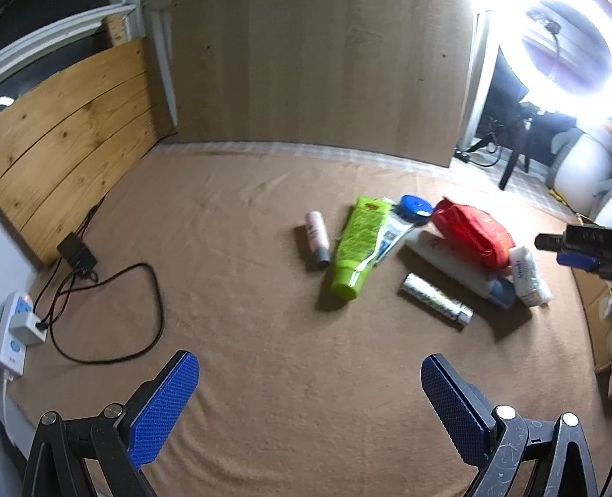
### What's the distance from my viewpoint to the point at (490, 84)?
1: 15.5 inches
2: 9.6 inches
1: 15.5 inches

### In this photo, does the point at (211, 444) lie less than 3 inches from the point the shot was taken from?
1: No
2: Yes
1: No

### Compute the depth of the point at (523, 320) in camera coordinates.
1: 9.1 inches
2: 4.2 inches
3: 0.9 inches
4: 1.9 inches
1: 9.1 inches

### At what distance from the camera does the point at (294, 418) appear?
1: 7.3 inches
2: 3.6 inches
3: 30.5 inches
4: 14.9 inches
1: 7.3 inches

